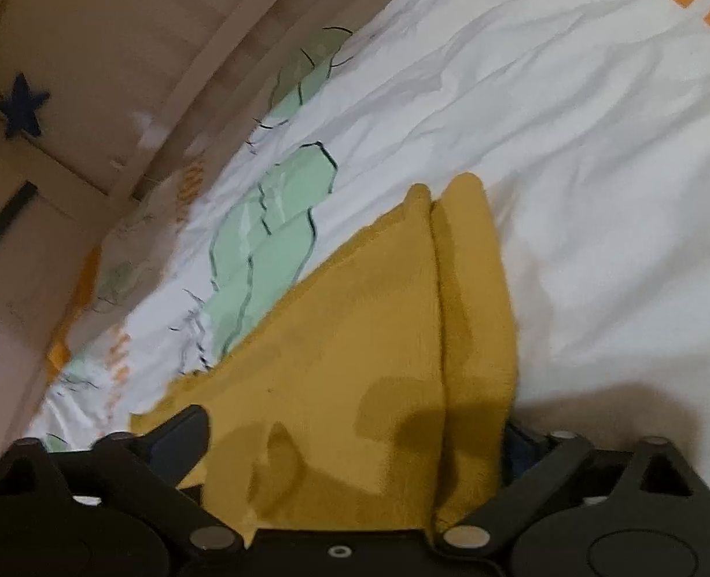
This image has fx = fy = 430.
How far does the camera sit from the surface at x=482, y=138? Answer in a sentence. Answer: That's 7.8 inches.
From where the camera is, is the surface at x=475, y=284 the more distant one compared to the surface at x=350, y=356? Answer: no
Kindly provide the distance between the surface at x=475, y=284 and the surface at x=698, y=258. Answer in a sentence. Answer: My estimate is 2.9 inches.
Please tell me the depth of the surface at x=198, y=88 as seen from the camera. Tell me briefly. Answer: 38.5 inches from the camera.
